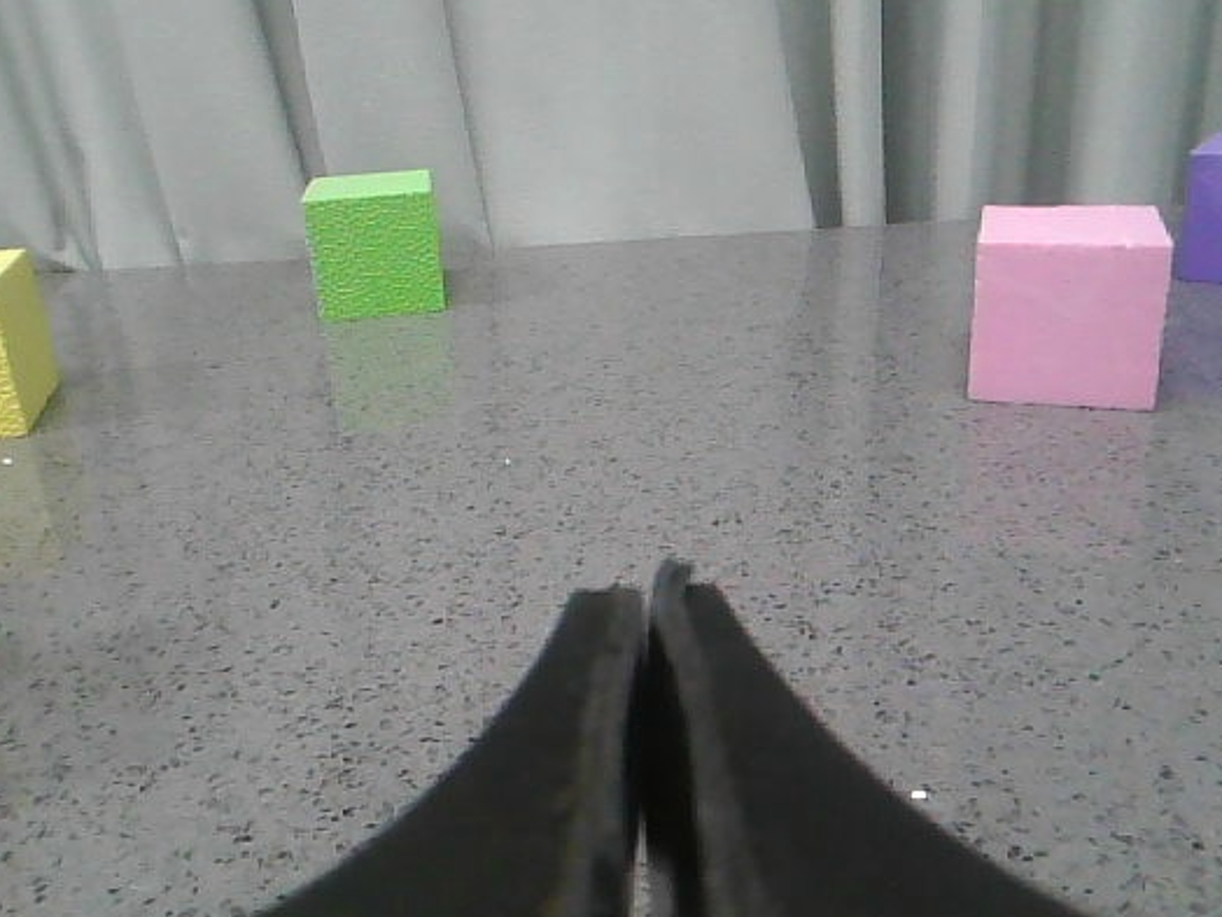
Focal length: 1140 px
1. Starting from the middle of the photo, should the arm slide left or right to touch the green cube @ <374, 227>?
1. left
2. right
1
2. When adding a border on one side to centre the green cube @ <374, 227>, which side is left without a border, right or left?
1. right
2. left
1
